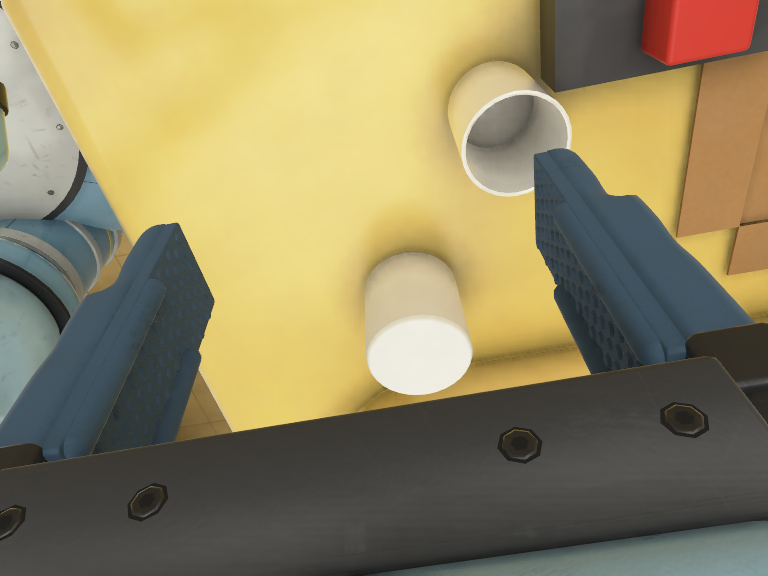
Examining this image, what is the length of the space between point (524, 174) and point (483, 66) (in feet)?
0.304

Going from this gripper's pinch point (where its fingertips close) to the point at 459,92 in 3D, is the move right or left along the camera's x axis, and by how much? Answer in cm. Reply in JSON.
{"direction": "right", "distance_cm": 6.6}

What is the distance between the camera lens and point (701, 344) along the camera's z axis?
7.8 centimetres

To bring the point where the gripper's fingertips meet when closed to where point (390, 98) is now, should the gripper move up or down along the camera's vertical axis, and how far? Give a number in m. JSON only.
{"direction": "up", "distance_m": 0.143}

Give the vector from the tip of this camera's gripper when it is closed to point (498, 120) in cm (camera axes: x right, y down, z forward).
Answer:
(10.5, -12.9, 31.9)

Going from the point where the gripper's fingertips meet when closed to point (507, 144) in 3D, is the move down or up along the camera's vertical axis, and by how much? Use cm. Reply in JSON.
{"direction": "up", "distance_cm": 11.1}

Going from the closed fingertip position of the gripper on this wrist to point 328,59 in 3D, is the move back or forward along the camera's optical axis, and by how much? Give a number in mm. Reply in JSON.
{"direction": "forward", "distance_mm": 287}

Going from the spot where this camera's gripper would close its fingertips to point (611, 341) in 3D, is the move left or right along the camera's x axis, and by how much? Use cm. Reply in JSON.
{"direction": "right", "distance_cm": 5.0}

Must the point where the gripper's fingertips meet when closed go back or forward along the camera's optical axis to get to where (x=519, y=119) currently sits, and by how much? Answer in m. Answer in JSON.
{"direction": "forward", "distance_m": 0.320}

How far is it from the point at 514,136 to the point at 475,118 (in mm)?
112

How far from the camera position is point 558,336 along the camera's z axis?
2.057 ft

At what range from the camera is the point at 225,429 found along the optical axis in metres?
1.983

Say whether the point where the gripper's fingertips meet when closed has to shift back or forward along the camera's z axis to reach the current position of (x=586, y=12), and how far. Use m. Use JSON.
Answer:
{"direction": "forward", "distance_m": 0.238}

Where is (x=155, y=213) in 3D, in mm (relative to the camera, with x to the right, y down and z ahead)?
(-214, -70, 513)

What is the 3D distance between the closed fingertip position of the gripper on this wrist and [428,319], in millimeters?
317

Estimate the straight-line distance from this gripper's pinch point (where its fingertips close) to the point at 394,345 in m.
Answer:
0.332

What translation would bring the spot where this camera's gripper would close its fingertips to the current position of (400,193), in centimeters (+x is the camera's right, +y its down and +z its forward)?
(2.1, -7.3, 35.9)

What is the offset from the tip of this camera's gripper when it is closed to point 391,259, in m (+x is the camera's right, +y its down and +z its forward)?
(0.013, -0.013, 0.390)

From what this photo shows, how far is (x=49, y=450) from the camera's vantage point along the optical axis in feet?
0.289

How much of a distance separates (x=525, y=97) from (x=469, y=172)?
10.8 centimetres
